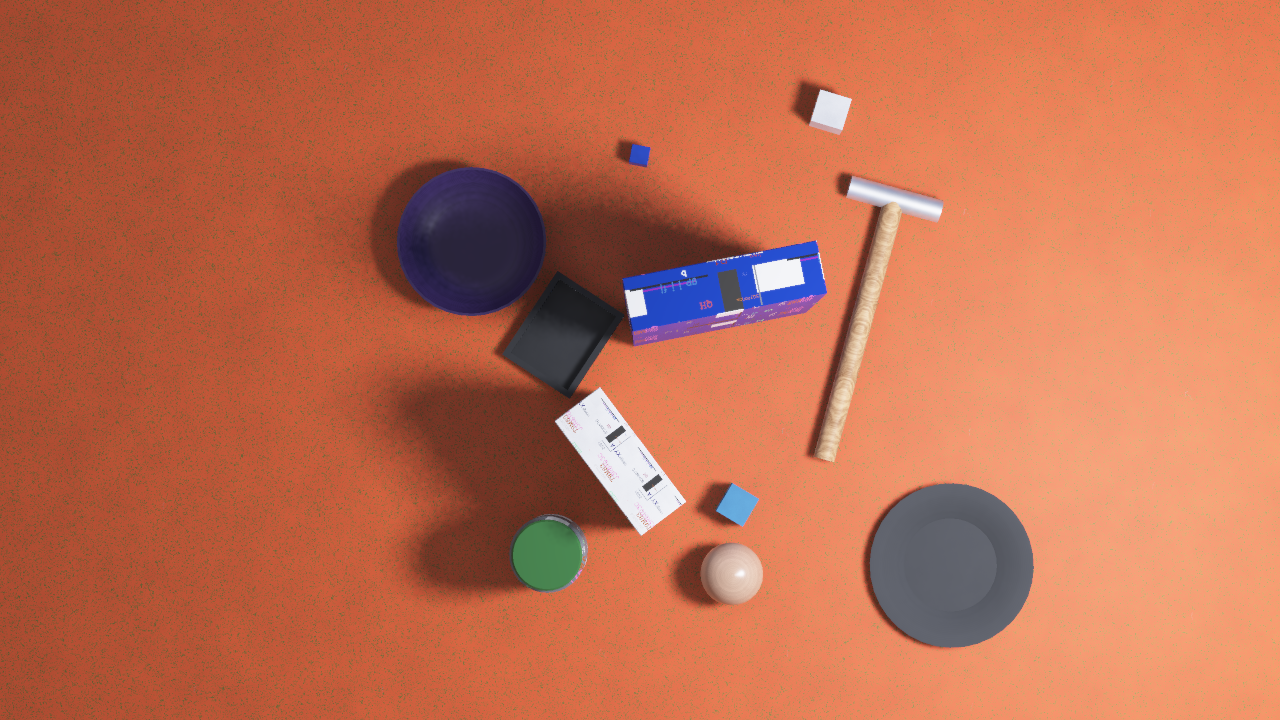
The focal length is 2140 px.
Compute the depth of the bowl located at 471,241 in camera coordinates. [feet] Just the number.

8.2

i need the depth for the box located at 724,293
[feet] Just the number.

7.2

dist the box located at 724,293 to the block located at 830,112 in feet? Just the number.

1.2

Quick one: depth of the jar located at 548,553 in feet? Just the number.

7.7

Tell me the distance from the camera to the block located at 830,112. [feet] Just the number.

8.1

